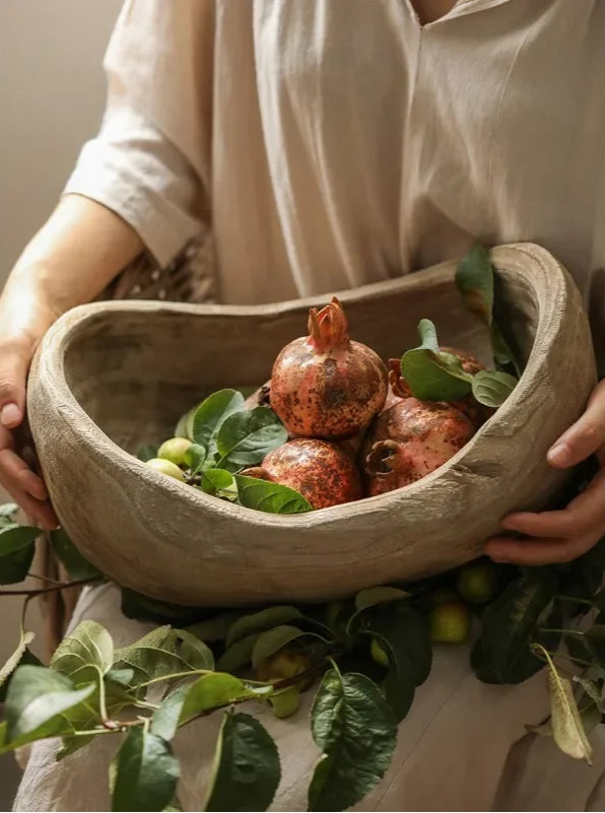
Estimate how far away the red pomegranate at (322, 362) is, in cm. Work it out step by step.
Edge pixels: (310, 309), (382, 408)
Real size: about 7.8 cm
Apparent size = sqrt((382 - 310)^2 + (408 - 309)^2) = 122 px
Focal length: about 900 px
Depth = focal length * real size / apparent size = 900 * 7.8 / 122 = 57.5 cm
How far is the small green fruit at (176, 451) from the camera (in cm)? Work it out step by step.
Edge pixels: (158, 449), (186, 460)
Real size: about 2.1 cm
Apparent size = sqrt((186 - 158)^2 + (460 - 449)^2) = 30 px
Depth = focal length * real size / apparent size = 900 * 2.1 / 30 = 63.0 cm
